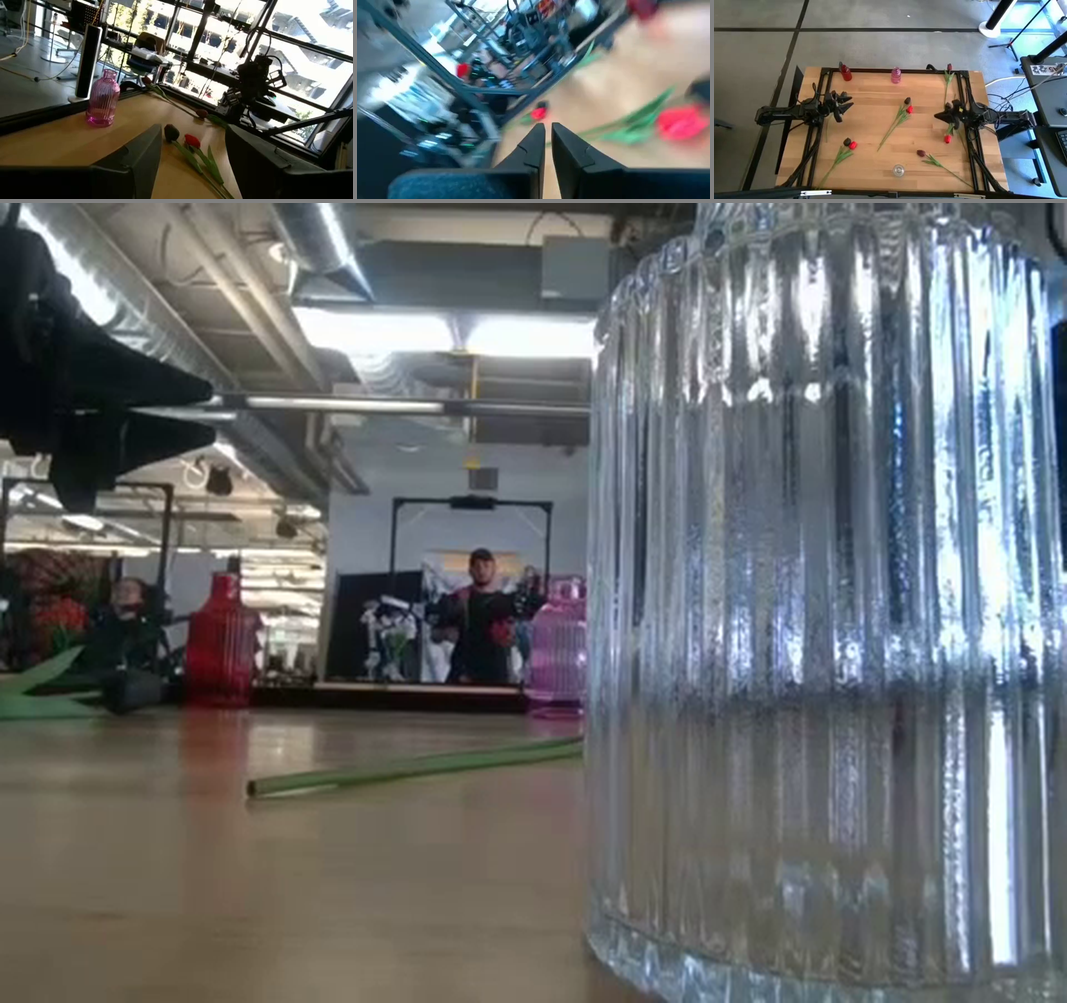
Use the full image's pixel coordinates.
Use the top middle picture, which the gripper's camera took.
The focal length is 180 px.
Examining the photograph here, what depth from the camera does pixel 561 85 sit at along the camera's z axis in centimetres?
65.5

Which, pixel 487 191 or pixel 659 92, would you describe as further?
pixel 659 92

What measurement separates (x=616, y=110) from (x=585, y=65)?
30.3 cm

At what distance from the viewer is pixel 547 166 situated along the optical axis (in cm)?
38.4

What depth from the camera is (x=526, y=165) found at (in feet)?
0.189

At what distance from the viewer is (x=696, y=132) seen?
213 mm

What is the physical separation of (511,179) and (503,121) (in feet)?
2.656

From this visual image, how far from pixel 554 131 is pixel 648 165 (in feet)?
0.667

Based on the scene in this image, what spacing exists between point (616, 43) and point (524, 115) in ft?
1.363

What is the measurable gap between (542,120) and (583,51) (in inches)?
13.35

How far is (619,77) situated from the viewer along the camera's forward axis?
41.2 cm

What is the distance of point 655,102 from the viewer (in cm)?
28.6

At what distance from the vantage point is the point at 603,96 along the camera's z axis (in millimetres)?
407

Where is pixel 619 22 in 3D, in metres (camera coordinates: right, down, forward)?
(0.314, -0.274, 0.646)

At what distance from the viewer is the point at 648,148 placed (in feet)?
0.800

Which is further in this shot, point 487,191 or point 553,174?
point 553,174

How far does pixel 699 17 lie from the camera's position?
13.47 inches

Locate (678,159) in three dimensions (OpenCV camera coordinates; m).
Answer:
(0.170, 0.071, 0.208)

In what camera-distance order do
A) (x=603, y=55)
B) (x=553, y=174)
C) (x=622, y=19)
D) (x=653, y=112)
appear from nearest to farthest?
(x=653, y=112), (x=553, y=174), (x=603, y=55), (x=622, y=19)

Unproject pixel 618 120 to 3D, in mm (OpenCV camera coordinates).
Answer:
(153, 40, 321)

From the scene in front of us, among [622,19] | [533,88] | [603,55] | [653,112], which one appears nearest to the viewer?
[653,112]

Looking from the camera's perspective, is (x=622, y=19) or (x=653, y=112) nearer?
(x=653, y=112)

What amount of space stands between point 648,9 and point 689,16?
187 mm
